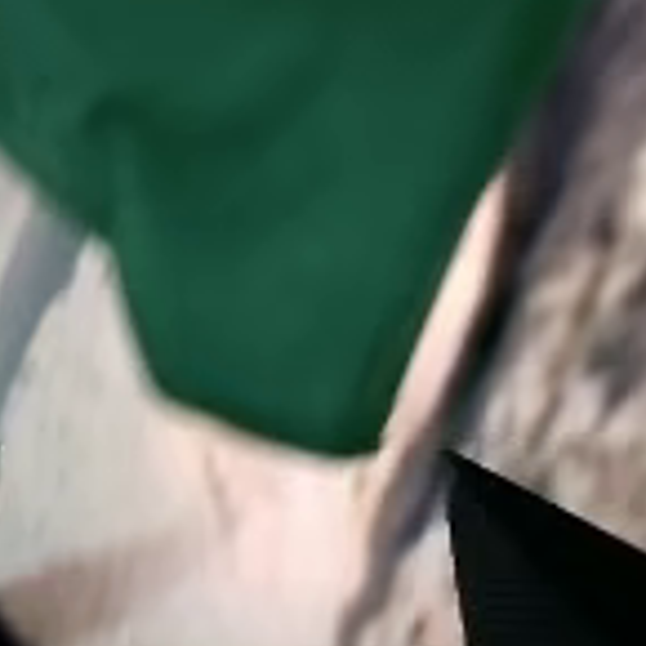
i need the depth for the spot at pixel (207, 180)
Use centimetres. The spot at pixel (207, 180) lies at roughly 28.2 centimetres from the camera.
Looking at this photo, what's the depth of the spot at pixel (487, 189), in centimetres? Measured from the camera, the spot at pixel (487, 189) is 23.2 centimetres away.
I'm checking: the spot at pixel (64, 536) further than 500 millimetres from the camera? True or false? false
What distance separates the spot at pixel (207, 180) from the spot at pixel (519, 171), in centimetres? Straight-line distance, the spot at pixel (207, 180) to the spot at pixel (519, 171): 9.3 centimetres.
